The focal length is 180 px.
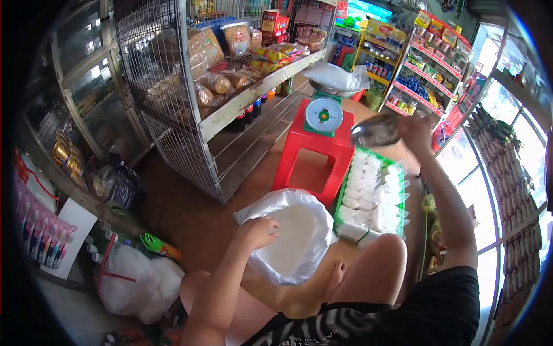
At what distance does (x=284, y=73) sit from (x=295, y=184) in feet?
2.29

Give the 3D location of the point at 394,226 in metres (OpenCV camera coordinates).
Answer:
(0.593, 0.304, 0.822)

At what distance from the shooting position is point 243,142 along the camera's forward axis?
3.675 ft

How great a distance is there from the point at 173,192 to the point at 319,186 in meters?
1.00

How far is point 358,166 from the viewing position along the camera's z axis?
103.6 cm

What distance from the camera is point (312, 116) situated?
2.065ft

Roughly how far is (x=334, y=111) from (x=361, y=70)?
18.2 cm

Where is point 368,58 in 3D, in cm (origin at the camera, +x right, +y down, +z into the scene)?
(104.8, -146.9, 178.7)

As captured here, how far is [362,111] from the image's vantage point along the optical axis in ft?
5.84

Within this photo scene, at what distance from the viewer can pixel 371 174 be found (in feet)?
3.40

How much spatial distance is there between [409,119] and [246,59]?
926 mm

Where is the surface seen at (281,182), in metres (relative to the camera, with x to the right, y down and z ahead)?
(-0.032, 0.052, 0.895)

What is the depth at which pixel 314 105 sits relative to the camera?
0.60 meters

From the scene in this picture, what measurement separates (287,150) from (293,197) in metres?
0.20

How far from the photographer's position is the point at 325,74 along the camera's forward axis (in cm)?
49.1

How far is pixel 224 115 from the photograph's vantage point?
50.7 cm

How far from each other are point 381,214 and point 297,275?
0.56 meters

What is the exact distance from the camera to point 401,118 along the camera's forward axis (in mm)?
392
